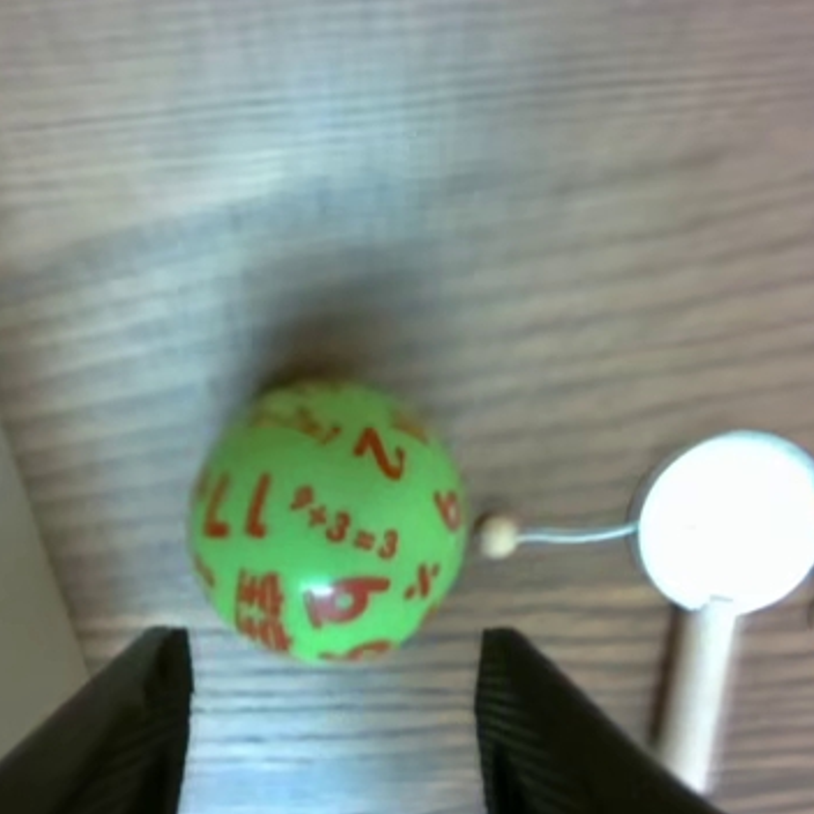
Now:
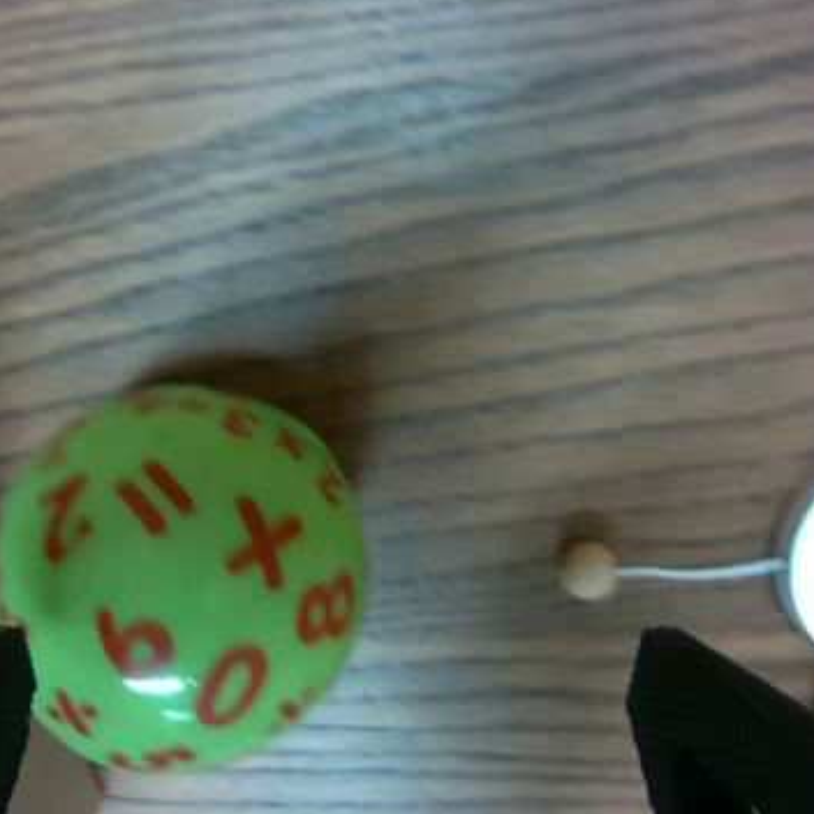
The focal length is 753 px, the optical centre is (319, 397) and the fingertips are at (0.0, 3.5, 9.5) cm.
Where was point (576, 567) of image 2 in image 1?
[489, 536]
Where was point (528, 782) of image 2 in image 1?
[456, 712]
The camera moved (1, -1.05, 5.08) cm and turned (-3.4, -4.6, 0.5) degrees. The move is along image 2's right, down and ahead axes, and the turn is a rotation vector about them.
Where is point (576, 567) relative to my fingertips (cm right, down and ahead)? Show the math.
In image 1: (489, 536)
Lens distortion: small
With the camera's turn undone = (489, 536) rotated by (3.4, 4.6, -0.5) degrees = (553, 491)
Disparity in y = 491 − 567 = -76 px
Pixels from centre = 491 − 397 = 94 px
Depth = (focal length × move down − pixels from centre × move ahead) ÷ disparity = (753 × (-1.05) − 94 × 5.08) ÷ (-76) = (-790.65 − 477.52) ÷ (-76) = -1268.17 ÷ (-76) = 16.7 cm
Right of the camera = (x − centre x) × depth ÷ focal length = (576 − 319) × 16.7 ÷ 753 = 5.7 cm
Down from the camera = (y − centre y) × depth ÷ focal length = (567 − 397) × 16.7 ÷ 753 = 3.8 cm
Offset = (right, down, depth) − fingertips = (5.7, 3.8, 16.7) − (0.0, 3.5, 9.5) = (5.7, 0.3, 7.2) cm
Would closing now pinch that exact spot? no
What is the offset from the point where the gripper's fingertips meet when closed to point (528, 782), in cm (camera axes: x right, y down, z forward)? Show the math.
In image 1: (456, 712)
Lens distortion: small
With the camera's turn undone = (456, 712) rotated by (3.4, 4.6, -0.5) degrees = (518, 664)
Disparity in y = 664 − 782 = -118 px
Pixels from centre = 664 − 397 = 267 px
Depth = (focal length × move down − pixels from centre × move ahead) ÷ disparity = (753 × (-1.05) − 267 × 5.08) ÷ (-118) = (-790.65 − 1356.36) ÷ (-118) = -2147.01 ÷ (-118) = 18.2 cm
Right of the camera = (x − centre x) × depth ÷ focal length = (528 − 319) × 18.2 ÷ 753 = 5.1 cm
Down from the camera = (y − centre y) × depth ÷ focal length = (782 − 397) × 18.2 ÷ 753 = 9.3 cm
Offset = (right, down, depth) − fingertips = (5.1, 9.3, 18.2) − (0.0, 3.5, 9.5) = (5.1, 5.8, 8.7) cm
Would closing now pinch that exact spot? no
